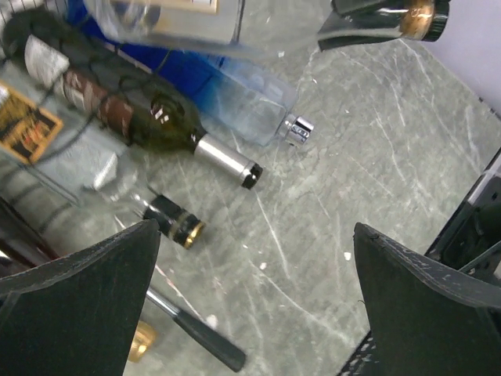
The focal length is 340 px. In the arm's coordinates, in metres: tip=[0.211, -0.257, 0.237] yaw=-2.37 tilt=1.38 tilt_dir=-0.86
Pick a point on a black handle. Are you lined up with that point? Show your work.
Black handle: pixel (210, 340)
Where the gripper would land if lowered vertically: (200, 306)
Gap right in the image ≈ 0.012 m
Gap up in the image ≈ -0.032 m
Image right, in the arm's axes = (cos(yaw), sin(yaw)) = (cos(-2.37), sin(-2.37)) = (-0.717, -0.697)
Image up, in the arm's axes = (-sin(yaw), cos(yaw)) = (0.697, -0.717)
Move = gap right × image right + gap up × image up = 0.012 × (-0.717, -0.697) + (-0.032) × (0.697, -0.717) = (-0.031, 0.015) m
Target = tip + move = (0.211, -0.257) + (-0.031, 0.015) = (0.180, -0.242) m
Length of the move = √((-0.031)² + 0.015²) = 0.034 m
Lined up (within 0.02 m)? 0.034 ≥ 0.02, so no
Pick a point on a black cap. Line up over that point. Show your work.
Black cap: pixel (441, 16)
Where the gripper would land if lowered vertically: (200, 306)
Gap right in the image ≈ 0.125 m
Gap up in the image ≈ 0.164 m
Image right, in the arm's axes = (cos(yaw), sin(yaw)) = (cos(-2.37), sin(-2.37)) = (-0.717, -0.697)
Image up, in the arm's axes = (-sin(yaw), cos(yaw)) = (0.697, -0.717)
Move = gap right × image right + gap up × image up = 0.125 × (-0.717, -0.697) + 0.164 × (0.697, -0.717) = (0.025, -0.205) m
Target = tip + move = (0.211, -0.257) + (0.025, -0.205) = (0.236, -0.462) m
Length of the move = √(0.025² + (-0.205)²) = 0.207 m
Lined up before moving (within 0.02 m)? 0.207 ≥ 0.02, so no
